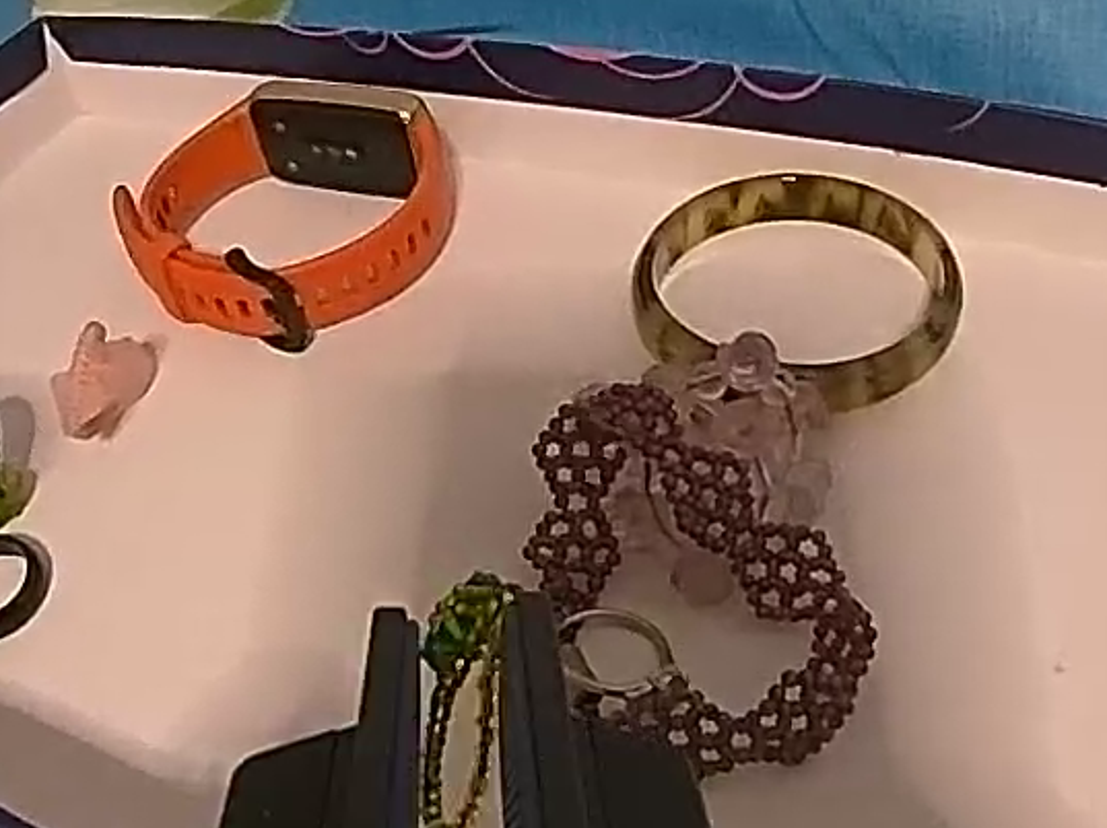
> Is the orange watch at (x=297, y=130) the wrong answer to 'which is more to the right in this image, the orange watch at (x=297, y=130) or the small pale pink charm at (x=104, y=382)?'
No
> If a divider were set up midway between the small pale pink charm at (x=104, y=382) and the orange watch at (x=297, y=130), which compartment would the small pale pink charm at (x=104, y=382) end up in, from the camera's view: left or right?
Left
